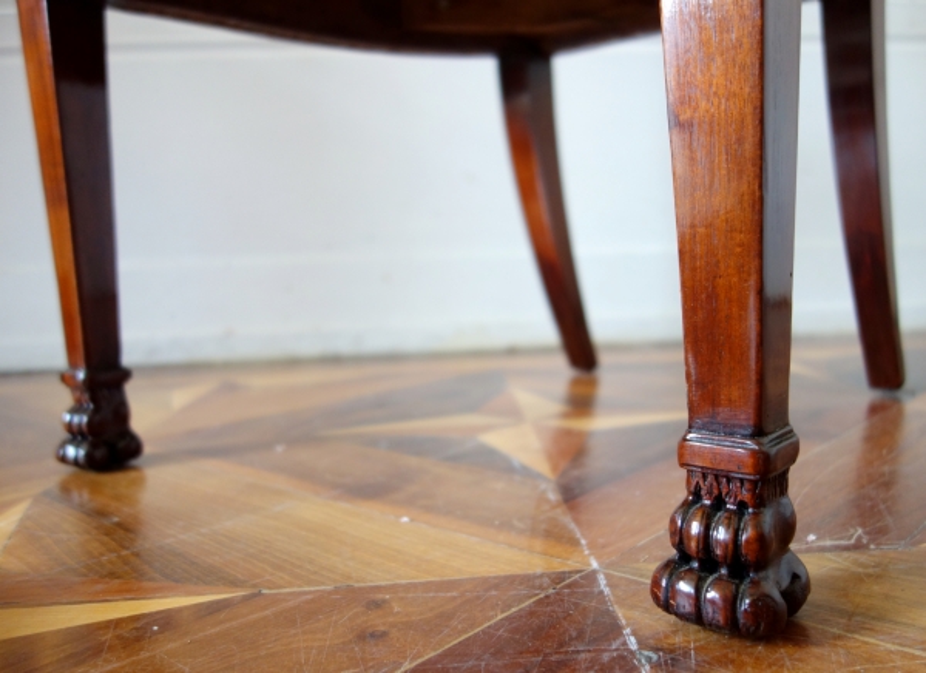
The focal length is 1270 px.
> At what distance from the camera does the bun-shaped carved foot seen at (733, 556) appear, in cm?
54.4 centimeters
> Depth comparison between pixel (329, 2) and the slender chair leg seen at (542, 193): which is farther?
The slender chair leg seen at (542, 193)
> Between the bun-shaped carved foot seen at (733, 556) and the slender chair leg seen at (542, 193), what's the distance, in cm?
53.8 centimeters
> From the camera's point of view, is pixel (229, 292) more than 83 centimeters away? Reply YES or NO.
YES
> From where the camera stands, is pixel (551, 269) or pixel (868, 317) closer?
Pixel (868, 317)
